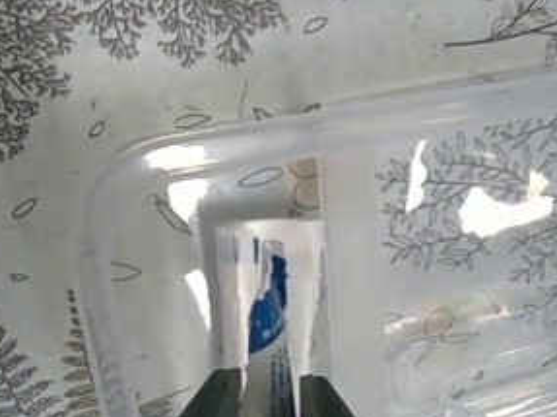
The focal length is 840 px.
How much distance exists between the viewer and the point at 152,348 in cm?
18.5

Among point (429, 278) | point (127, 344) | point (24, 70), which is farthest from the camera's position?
point (429, 278)

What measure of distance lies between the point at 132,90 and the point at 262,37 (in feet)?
0.095

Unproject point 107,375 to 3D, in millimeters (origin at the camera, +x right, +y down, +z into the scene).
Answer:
(-38, 37, 184)

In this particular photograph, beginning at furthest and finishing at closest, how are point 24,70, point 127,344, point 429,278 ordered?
point 429,278
point 127,344
point 24,70

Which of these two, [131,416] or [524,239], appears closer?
[131,416]

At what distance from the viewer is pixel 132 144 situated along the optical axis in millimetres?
172

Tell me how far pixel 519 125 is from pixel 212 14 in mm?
81

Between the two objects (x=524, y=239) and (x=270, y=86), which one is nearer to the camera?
(x=270, y=86)

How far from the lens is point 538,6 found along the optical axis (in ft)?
0.645

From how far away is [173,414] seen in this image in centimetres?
19.2

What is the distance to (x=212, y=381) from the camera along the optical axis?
0.439ft

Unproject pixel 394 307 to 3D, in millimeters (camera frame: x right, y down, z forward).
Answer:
(29, 25, 206)

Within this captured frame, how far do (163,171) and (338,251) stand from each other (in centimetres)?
4.6

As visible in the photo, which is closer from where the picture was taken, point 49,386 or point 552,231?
point 49,386

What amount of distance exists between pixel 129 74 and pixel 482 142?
0.086m

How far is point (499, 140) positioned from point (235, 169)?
67 millimetres

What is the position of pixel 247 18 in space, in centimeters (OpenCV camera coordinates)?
(-0.6, -3.8, 17.4)

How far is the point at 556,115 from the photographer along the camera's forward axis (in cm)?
20.6

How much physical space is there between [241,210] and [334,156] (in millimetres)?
24

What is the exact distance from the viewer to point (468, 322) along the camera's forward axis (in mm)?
216

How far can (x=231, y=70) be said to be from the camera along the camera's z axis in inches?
6.91

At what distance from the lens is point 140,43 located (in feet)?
0.550
